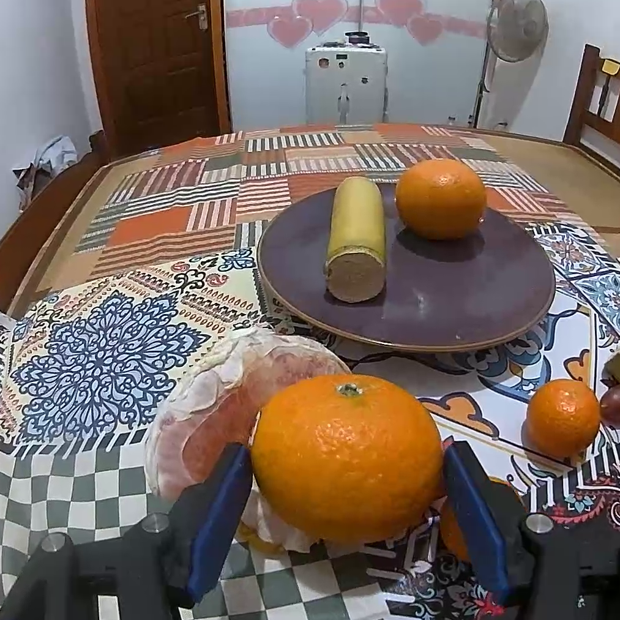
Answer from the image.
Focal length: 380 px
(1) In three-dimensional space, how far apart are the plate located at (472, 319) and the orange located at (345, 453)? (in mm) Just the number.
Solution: 137
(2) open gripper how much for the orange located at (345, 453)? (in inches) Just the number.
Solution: 2.3
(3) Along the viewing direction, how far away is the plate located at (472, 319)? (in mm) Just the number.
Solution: 207
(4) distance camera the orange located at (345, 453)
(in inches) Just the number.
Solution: 3.9
